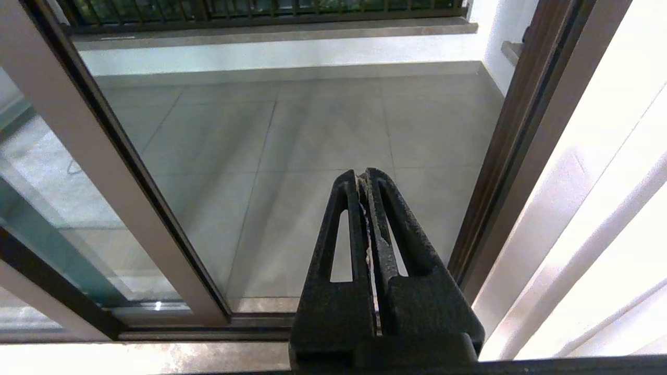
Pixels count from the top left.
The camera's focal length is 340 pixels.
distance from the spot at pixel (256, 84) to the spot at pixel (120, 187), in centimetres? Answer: 151.7 centimetres.
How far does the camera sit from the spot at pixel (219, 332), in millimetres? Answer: 1015 millimetres.
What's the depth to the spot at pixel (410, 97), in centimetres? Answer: 183.6 centimetres.
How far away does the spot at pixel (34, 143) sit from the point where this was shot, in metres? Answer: 1.694 metres.
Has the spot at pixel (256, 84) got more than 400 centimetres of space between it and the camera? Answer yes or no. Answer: No.
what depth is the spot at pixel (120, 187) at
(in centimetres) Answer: 62.1 centimetres.
